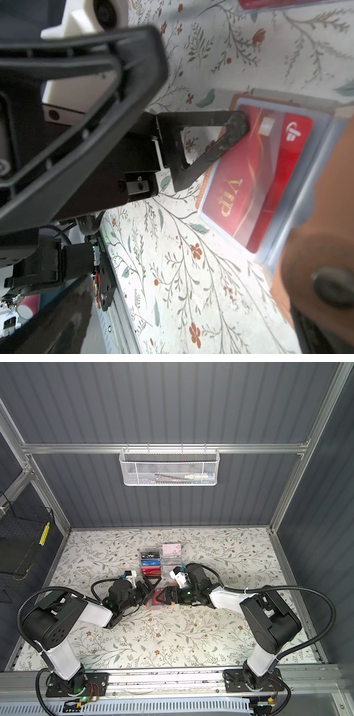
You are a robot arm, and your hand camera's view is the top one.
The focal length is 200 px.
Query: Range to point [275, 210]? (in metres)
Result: 0.121 m or so.
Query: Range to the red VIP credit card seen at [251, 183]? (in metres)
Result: 0.135 m or so.
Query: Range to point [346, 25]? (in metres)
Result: 0.106 m or so.
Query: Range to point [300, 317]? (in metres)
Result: 0.083 m or so.
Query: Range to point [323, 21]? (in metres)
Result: 0.116 m or so.
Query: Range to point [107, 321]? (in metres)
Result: 0.383 m or so.
